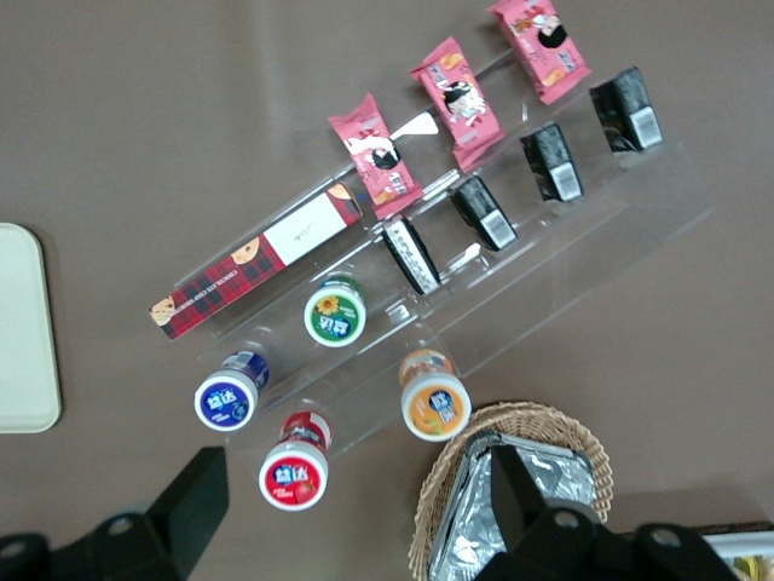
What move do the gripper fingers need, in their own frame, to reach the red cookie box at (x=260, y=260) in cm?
The move is 12.3 centimeters left, 4.3 centimeters up and 31.8 centimeters forward.
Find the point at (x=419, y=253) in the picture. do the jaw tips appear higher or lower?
In the picture, the jaw tips appear lower than the point at (x=419, y=253).
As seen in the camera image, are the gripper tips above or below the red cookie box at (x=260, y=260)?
The gripper tips appear below the red cookie box at (x=260, y=260) in the camera image.
